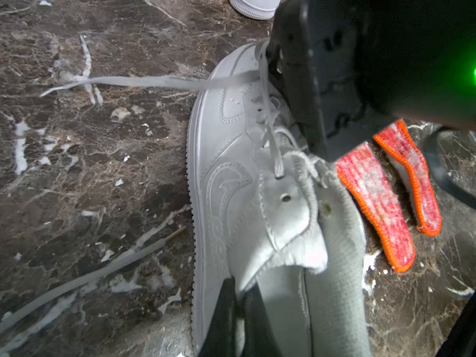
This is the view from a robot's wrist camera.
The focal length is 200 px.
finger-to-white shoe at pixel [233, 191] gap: 2 in
